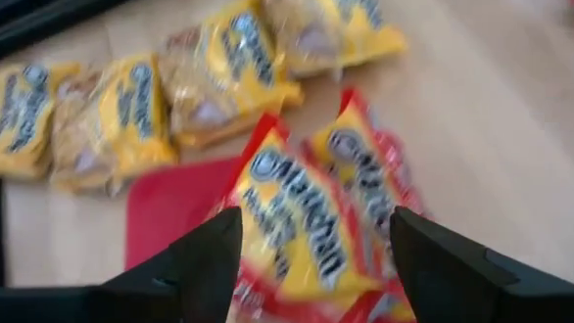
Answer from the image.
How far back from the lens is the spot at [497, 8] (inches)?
It's about 11.2 in away.
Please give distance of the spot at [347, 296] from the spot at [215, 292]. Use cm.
Best guess: 9.8 cm.
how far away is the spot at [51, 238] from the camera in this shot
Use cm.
That's 27.9 cm.
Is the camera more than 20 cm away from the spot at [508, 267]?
no
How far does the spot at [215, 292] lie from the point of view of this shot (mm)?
The camera is 75 mm from the spot at [215, 292].
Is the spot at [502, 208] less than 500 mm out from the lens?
yes
